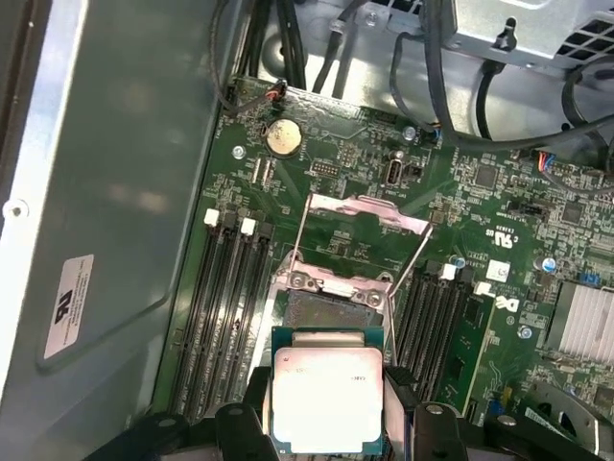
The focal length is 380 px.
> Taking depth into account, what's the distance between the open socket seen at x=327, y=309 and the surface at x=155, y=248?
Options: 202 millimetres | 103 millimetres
103 millimetres
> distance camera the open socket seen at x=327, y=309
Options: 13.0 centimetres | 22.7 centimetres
22.7 centimetres
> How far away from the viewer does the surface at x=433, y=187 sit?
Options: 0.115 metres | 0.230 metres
0.230 metres
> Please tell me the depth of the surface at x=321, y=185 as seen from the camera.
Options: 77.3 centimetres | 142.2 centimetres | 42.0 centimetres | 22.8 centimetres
22.8 centimetres
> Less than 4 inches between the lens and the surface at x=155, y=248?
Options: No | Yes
No
